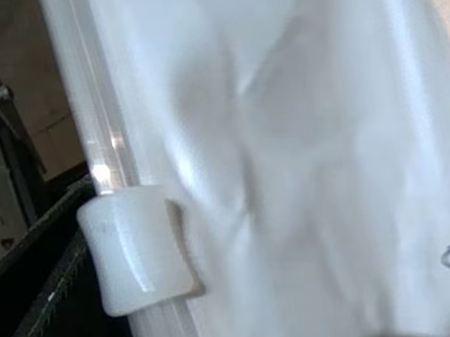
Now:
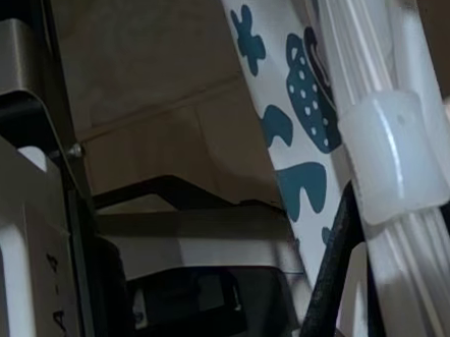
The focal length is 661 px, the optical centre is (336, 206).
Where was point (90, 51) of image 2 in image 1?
[33, 40]
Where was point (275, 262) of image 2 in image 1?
hidden
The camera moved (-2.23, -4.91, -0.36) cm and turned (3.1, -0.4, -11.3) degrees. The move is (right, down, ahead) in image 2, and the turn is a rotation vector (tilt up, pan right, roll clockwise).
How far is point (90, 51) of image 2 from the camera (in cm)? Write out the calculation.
Same point in image 1: (33, 40)
Lens distortion: small
Without the rotation = (33, 40) rotated by (-3.1, 0.4, 11.3) degrees = (77, 23)
Disparity in y = 23 - 51 = -28 px
Pixels from centre = 23 - 206 = -183 px
Depth = (focal length · move down - pixels from centre · move ahead) / disparity = (661 · (-4.91) - (-183) · (-0.36)) / (-28) = (-3245.51 - 65.88) / (-28) = -3311.39 / (-28) = 118.3 cm
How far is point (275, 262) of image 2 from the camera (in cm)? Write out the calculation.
Same point in image 1: hidden, so can't triangulate
Depth by eye ≈ 74.1 cm
